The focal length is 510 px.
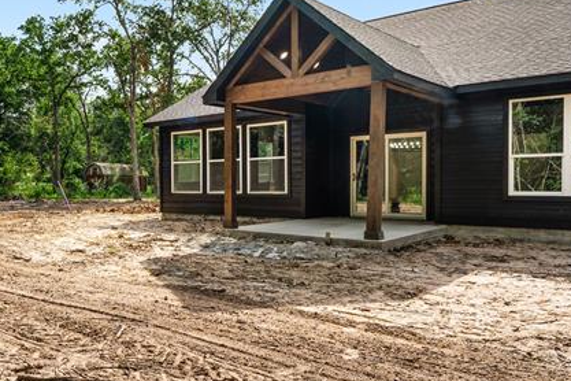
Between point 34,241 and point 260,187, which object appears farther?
point 260,187

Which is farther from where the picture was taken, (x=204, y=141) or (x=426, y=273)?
(x=204, y=141)

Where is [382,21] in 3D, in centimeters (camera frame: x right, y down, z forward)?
(246, -487, 1599)

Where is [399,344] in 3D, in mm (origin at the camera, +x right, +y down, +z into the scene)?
(815, 1242, 4538)

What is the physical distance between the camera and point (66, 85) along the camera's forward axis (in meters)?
26.0

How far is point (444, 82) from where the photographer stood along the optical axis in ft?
36.2

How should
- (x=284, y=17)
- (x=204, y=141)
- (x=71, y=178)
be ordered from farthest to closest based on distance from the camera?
(x=71, y=178)
(x=204, y=141)
(x=284, y=17)

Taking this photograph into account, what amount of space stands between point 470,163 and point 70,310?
8.85 m

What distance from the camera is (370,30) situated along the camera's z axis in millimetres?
11419

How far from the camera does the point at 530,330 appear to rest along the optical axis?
5.16m

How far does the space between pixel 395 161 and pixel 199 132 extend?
5.23m

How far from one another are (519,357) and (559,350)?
0.42m

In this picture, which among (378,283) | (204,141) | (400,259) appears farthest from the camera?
(204,141)

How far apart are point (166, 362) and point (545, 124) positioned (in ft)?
30.7

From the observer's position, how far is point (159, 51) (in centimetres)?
2713

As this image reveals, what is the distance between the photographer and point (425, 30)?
14.8 metres

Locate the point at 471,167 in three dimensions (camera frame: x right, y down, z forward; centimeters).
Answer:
(337, -45, 1145)

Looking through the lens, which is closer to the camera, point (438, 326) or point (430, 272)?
point (438, 326)

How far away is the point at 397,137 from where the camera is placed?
12.5 metres

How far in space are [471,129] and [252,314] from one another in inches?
304

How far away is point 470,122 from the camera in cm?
1141

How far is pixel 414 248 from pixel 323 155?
14.7 feet

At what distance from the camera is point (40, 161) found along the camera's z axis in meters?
27.2
